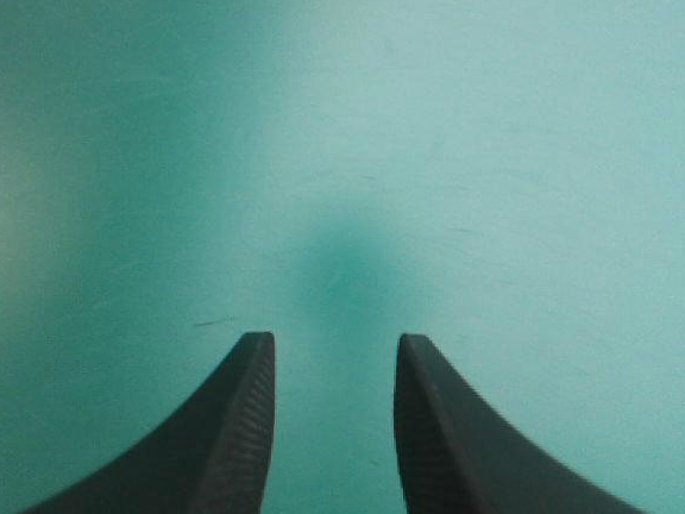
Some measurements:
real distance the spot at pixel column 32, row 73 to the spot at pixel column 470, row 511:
0.30 m
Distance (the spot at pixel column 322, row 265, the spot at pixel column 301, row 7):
0.13 m
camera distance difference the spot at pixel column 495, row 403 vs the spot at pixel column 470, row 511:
0.23 m
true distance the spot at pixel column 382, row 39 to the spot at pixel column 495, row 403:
0.19 m
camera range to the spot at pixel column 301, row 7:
0.28 m
